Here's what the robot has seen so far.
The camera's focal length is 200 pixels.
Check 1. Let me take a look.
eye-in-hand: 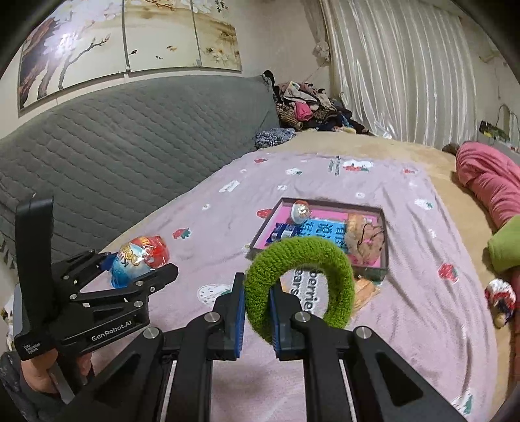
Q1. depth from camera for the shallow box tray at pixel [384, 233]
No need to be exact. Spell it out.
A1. Forty-one centimetres.

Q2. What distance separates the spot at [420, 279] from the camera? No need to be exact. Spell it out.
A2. Thirty centimetres.

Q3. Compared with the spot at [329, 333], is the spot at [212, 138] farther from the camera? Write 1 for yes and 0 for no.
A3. 1

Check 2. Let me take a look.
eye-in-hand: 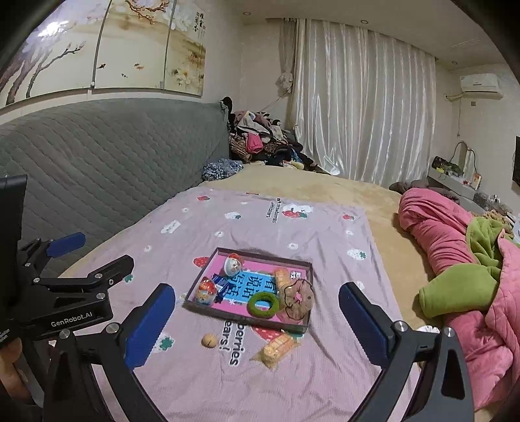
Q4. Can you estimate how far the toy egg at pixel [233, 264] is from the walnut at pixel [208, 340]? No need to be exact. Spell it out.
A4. Twenty-four centimetres.

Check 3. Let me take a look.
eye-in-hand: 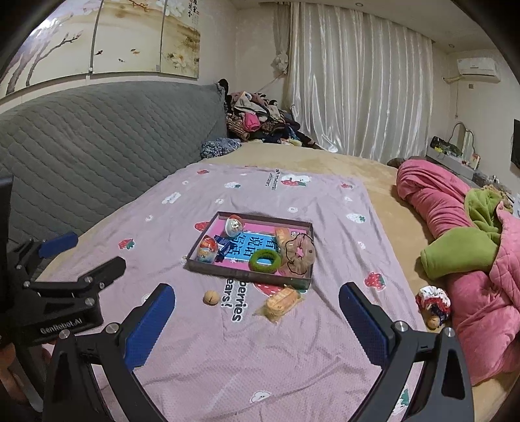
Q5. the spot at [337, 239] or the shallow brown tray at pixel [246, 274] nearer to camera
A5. The shallow brown tray at pixel [246, 274].

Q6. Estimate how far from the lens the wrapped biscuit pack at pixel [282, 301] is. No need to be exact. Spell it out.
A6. Thirty-seven centimetres.

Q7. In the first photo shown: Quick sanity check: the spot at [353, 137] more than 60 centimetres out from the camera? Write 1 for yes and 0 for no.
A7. 1

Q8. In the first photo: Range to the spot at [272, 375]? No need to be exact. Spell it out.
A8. Twenty-three centimetres.

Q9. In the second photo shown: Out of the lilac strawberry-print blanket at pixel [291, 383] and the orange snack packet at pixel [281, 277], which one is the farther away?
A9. The orange snack packet.

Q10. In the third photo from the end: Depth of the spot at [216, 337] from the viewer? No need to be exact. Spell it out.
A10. Seven centimetres.

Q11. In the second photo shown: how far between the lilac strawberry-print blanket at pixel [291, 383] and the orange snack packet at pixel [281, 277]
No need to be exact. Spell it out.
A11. Twenty-nine centimetres.

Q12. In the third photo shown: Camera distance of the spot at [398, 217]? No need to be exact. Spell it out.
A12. Seventy centimetres.

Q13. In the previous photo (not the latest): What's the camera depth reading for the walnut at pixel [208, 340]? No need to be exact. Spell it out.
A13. Thirty-six centimetres.

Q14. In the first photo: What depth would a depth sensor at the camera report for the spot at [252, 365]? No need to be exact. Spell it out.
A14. Twenty-four centimetres.

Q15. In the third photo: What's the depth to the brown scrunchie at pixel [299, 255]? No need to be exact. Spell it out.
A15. Forty-seven centimetres.

